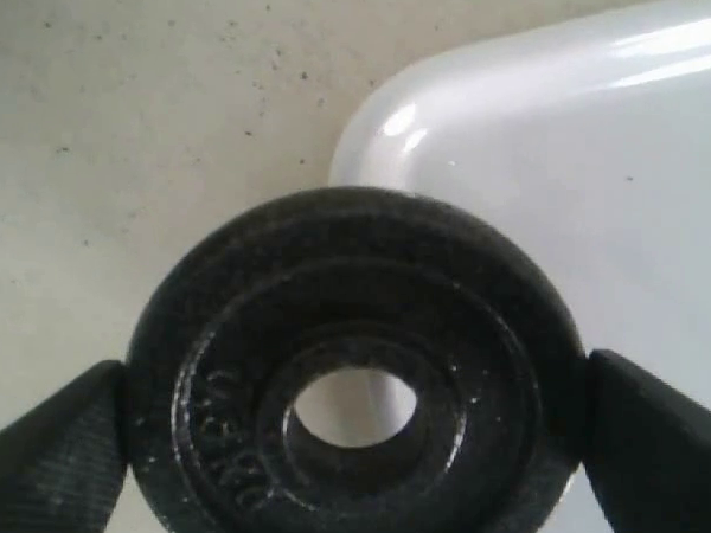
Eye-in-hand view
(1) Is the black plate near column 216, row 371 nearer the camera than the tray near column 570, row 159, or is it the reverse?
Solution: Closer: the black plate
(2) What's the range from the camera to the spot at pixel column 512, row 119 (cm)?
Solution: Approximately 13.4 cm.
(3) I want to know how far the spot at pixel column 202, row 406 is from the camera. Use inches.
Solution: 3.9 in, roughly.
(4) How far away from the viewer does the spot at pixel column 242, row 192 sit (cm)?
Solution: About 14.5 cm from the camera.
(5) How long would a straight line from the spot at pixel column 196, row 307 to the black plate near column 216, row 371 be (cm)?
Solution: Around 1.1 cm, point to point.
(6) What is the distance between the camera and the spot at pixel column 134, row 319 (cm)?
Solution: I'd say 15.7 cm.
